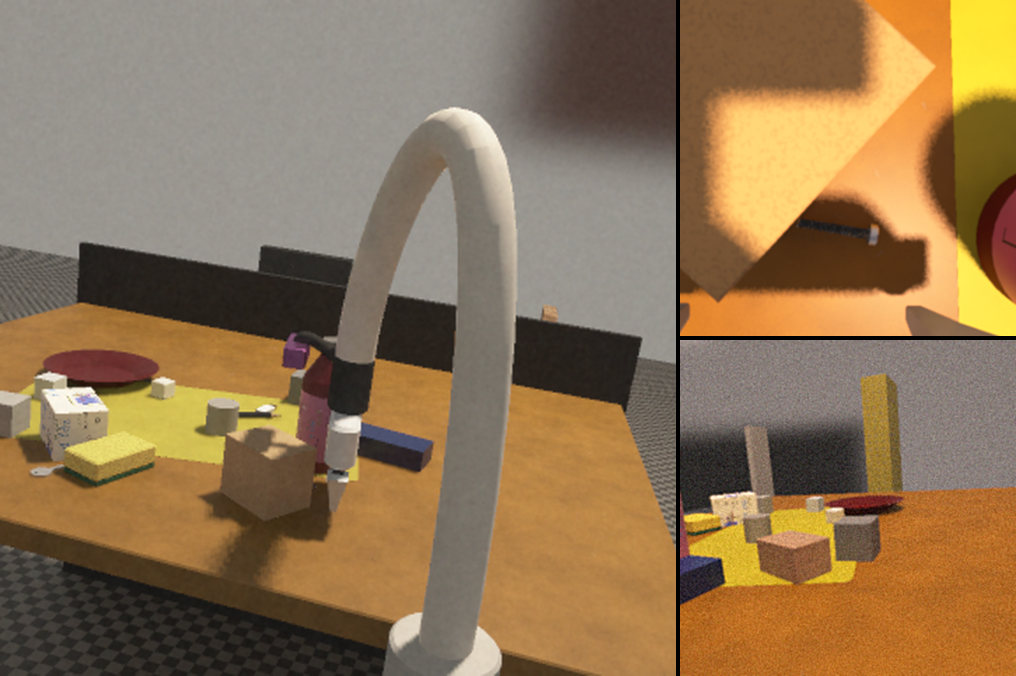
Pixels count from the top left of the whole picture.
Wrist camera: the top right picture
> Of the box seen at (731, 105) and the point at (967, 154), which one is farther from the camera?
The point at (967, 154).
> Where along the depth axis is the bolt seen at (843, 230), counting from the camera? A rough figure will do.
15 cm.
> I'd like the distance from the camera to the point at (918, 154). A rough figure will do.
16 cm.
> Distance from the point at (934, 96) to the point at (967, 154)? A rough figure will do.
3 cm.
> how far away is the point at (980, 58) from the camera in this shot
A rough figure will do.
16 cm.
> Along the viewing direction, how far away is the point at (772, 324)? A rough figure will do.
16 cm.
> what's the real distance the point at (918, 154) to the bolt seen at (843, 230)
A rough figure will do.
5 cm.
